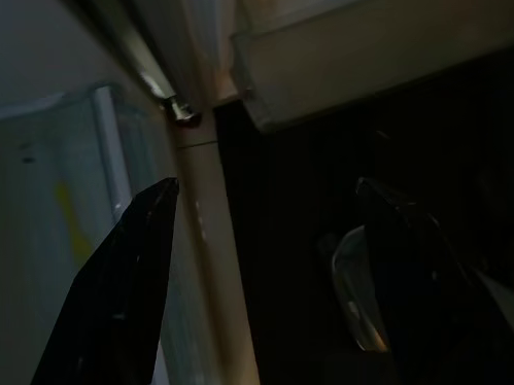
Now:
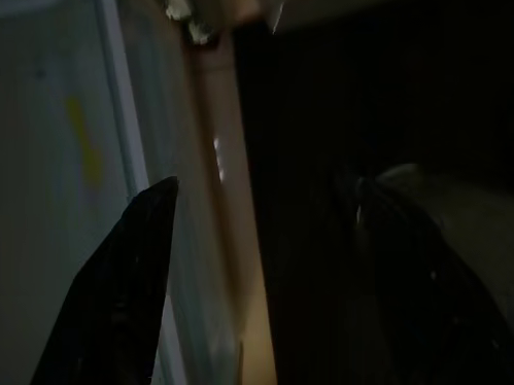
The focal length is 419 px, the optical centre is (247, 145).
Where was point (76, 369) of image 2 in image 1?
on the gripper
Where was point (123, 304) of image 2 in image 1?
on the gripper
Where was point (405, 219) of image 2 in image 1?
on the gripper
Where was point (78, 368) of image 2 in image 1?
on the gripper
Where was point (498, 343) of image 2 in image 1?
on the gripper
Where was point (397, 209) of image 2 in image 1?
on the gripper
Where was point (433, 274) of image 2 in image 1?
on the gripper
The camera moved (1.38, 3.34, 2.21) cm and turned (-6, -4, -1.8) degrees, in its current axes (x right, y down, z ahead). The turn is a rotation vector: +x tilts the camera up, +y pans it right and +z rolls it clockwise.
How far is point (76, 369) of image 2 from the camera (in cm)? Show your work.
In image 1: it moves with the camera, so can't triangulate
Depth by eye: about 6.2 cm
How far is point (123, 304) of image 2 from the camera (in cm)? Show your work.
In image 1: it moves with the camera, so can't triangulate
Depth by eye: about 7.2 cm
